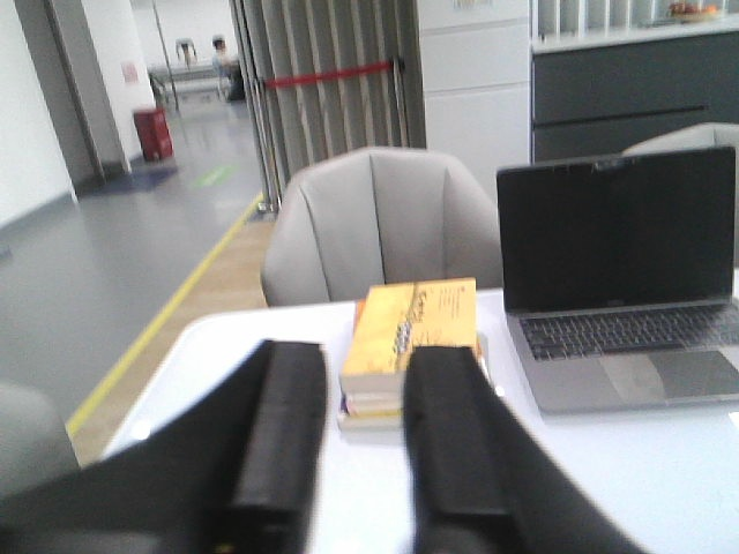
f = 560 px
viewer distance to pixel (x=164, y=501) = 7 cm
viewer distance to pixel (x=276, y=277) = 104 cm
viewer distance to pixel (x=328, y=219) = 112 cm
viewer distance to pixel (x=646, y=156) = 73 cm
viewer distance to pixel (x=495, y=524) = 7 cm
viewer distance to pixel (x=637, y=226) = 75 cm
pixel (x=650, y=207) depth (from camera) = 74 cm
